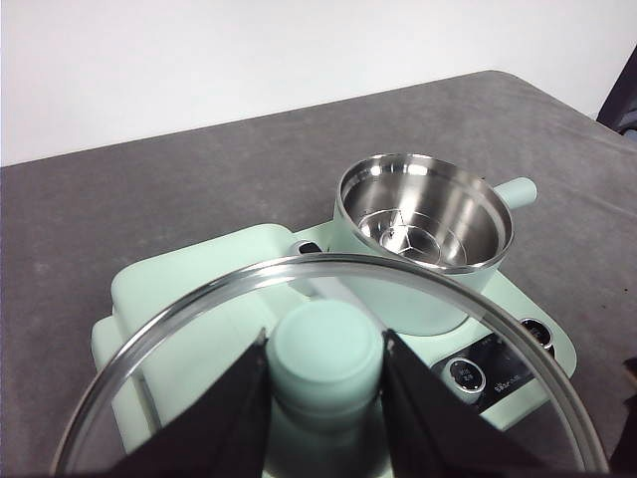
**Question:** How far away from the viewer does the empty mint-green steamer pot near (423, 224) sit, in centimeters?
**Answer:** 46.1

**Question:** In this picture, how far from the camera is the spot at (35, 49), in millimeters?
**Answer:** 515

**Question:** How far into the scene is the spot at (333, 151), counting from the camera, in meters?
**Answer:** 0.696

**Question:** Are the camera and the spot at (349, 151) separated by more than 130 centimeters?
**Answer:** no

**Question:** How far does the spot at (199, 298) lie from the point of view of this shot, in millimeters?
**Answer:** 171

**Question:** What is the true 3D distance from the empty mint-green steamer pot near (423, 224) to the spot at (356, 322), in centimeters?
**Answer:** 35.8

